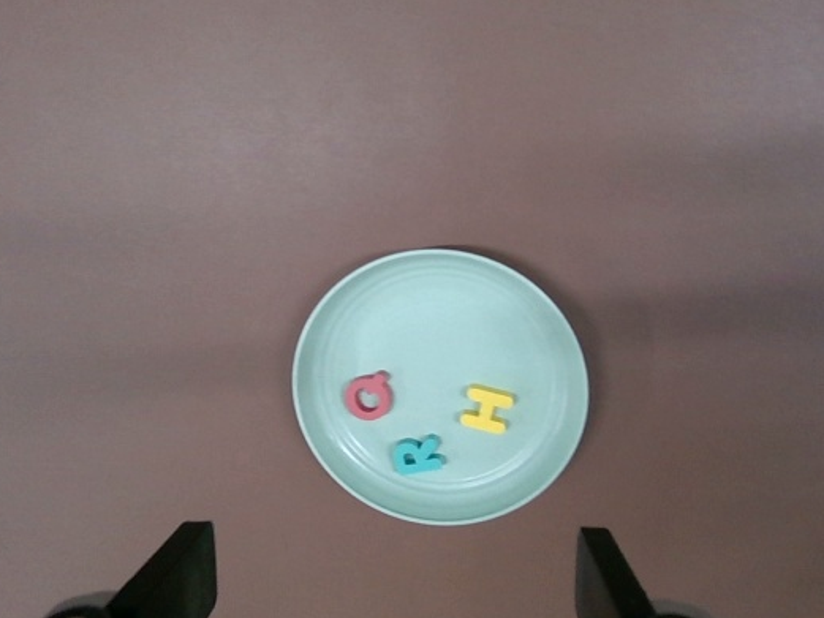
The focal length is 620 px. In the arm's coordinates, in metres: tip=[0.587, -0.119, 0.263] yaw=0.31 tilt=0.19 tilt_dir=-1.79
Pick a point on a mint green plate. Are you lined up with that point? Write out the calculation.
Mint green plate: at (448, 320)
Going straight down, the gripper lands at: (457, 321)
Offset right in the image ≈ -0.007 m
Offset up in the image ≈ 0.001 m
Image right, in the arm's axes = (cos(yaw), sin(yaw)) = (cos(0.31), sin(0.31)) = (0.952, 0.305)
Image up, in the arm's axes = (-sin(yaw), cos(yaw)) = (-0.305, 0.952)
Move = offset right × image right + offset up × image up = -0.007 × (0.952, 0.305) + 0.001 × (-0.305, 0.952) = (-0.007, -0.001) m
Goal = tip + move = (0.587, -0.119) + (-0.007, -0.001) = (0.580, -0.120) m
Distance to move = √((-0.007)² + (-0.001)²) = 0.007 m
Lined up (within 0.02 m)? 0.007 < 0.02, so yes
